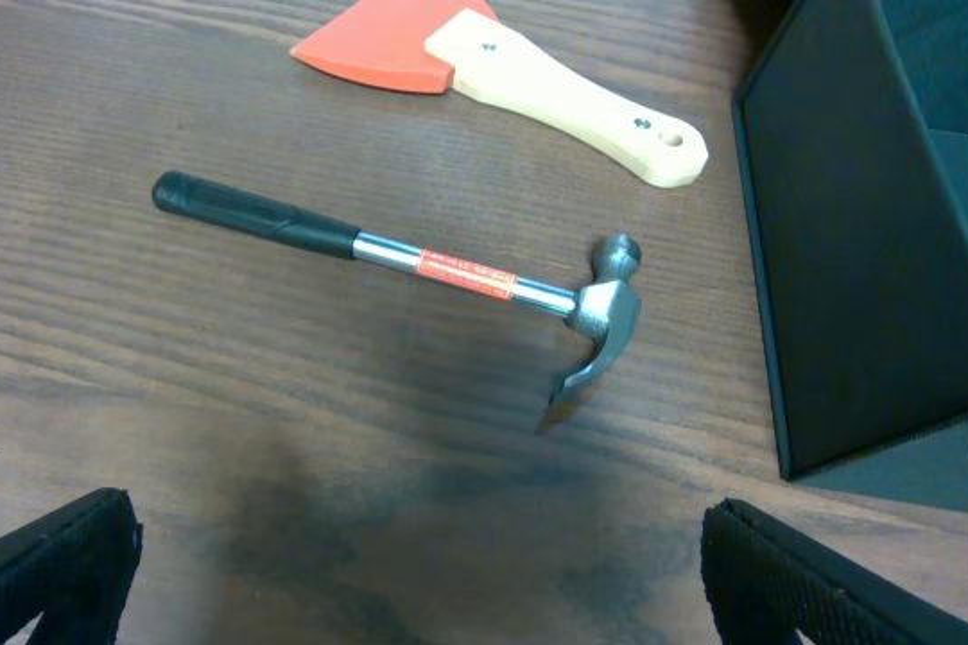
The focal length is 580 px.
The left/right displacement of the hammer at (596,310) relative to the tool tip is 5.8 cm to the right.
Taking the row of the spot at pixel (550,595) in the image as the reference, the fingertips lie above it.
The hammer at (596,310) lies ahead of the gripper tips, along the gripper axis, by 10.7 cm.
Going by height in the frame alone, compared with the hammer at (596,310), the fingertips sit lower.
